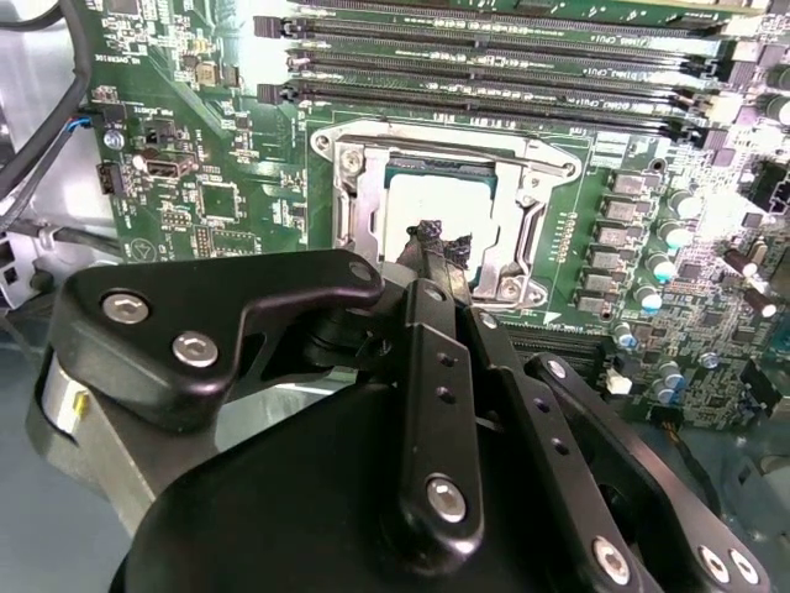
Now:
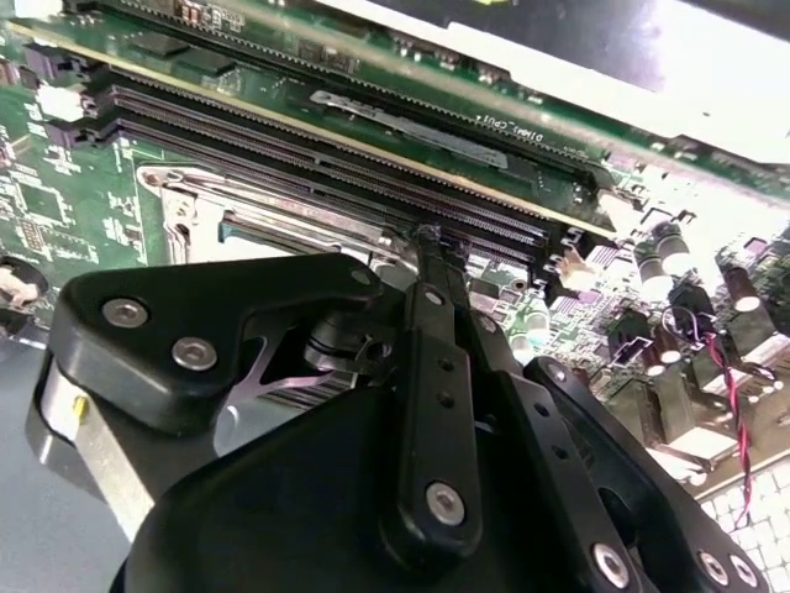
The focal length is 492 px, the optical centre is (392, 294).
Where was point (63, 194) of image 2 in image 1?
[239, 186]
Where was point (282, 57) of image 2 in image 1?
out of view
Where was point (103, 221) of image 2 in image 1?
[271, 206]
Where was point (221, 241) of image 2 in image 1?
[386, 186]
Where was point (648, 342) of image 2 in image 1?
out of view
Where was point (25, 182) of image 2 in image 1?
[208, 182]
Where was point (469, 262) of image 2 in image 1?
[608, 152]
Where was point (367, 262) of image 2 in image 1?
[518, 173]
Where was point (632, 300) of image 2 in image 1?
[767, 151]
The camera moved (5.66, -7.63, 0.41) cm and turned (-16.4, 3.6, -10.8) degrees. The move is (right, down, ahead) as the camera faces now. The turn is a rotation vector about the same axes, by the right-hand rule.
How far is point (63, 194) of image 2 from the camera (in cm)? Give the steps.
Match in image 1: (239, 186)
Lens distortion: small
Without the rotation = (239, 186) rotated by (16.4, -3.6, 10.8) degrees = (224, -16)
Parallax in y = -16 - 194 = -210 px
Pixels from centre = -16 - 294 = -310 px
Depth = (focal length * move down - pixels from centre * move ahead) / parallax = (492 * (-7.63) - (-310) * 0.41) / (-210) = (-3753.96 - (-127.1)) / (-210) = -3626.86 / (-210) = 17.3 cm
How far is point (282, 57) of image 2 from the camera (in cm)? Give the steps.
Match in image 1: out of view, so can't triangulate
Depth by eye ~ 12.4 cm
